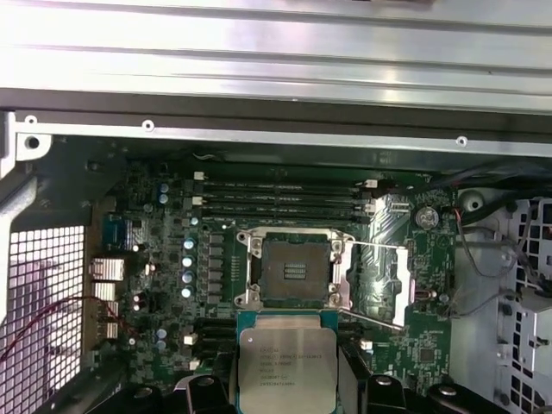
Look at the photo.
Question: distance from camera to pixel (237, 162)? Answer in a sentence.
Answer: Pixel (237, 162) sits about 29.5 centimetres away.

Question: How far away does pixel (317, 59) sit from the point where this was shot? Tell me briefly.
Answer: Approximately 31.7 centimetres.

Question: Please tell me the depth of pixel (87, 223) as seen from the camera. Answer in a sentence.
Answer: It's 25.9 centimetres away.

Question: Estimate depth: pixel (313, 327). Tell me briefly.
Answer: Looks like 14.4 centimetres.

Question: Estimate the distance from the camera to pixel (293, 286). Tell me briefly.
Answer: Depth: 29.6 centimetres.

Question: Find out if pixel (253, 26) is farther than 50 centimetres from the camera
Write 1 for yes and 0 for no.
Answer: 0

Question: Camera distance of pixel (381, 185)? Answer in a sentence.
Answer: Its depth is about 28.7 centimetres.

